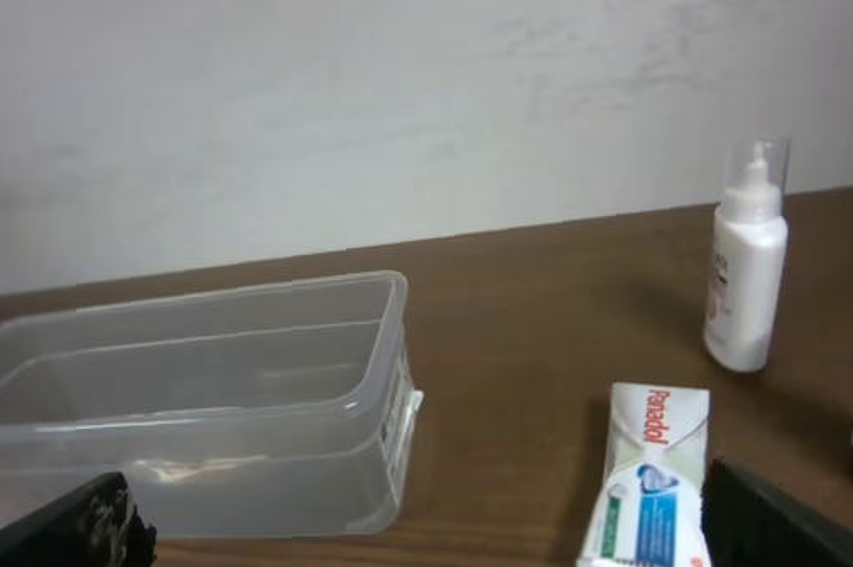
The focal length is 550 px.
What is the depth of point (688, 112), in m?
0.537
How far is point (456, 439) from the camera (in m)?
0.345
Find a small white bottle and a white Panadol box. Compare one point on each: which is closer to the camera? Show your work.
Small white bottle: pixel (750, 225), depth ~ 30.3 cm
White Panadol box: pixel (642, 564), depth ~ 21.9 cm
Compare the depths: 21.9 < 30.3
Closer to the camera: white Panadol box
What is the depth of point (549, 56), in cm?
53.3
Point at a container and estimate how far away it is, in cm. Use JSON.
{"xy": [233, 395], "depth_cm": 40.9}
